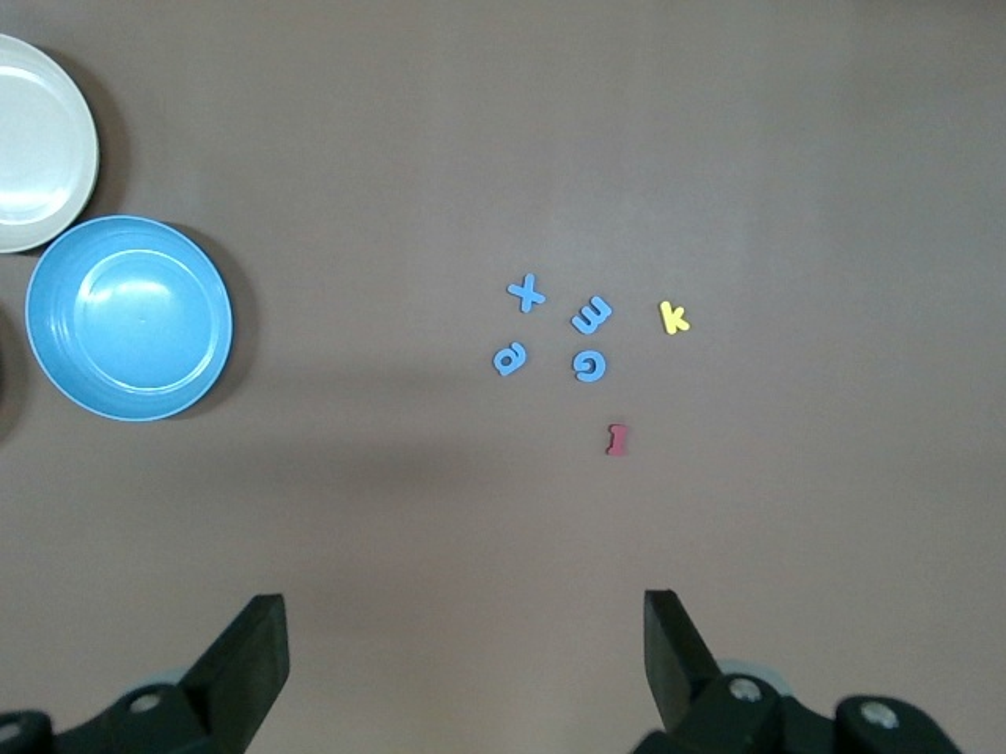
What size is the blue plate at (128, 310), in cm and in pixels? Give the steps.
Physical span: about 19.7 cm
Opposite edges: (25, 318), (231, 318)
Span in pixels = 231 - 25 = 206 px
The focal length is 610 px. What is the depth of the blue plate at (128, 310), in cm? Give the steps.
Distance from the camera = focal length * physical span / span in pixels = 610 * 19.7 / 206 = 58.3 cm
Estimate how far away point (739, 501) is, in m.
0.636
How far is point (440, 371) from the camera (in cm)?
61.6
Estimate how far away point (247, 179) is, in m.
0.592
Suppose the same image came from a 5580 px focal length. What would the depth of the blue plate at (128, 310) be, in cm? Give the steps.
Distance from the camera = focal length * physical span / span in pixels = 5580 * 19.7 / 206 = 533.6 cm
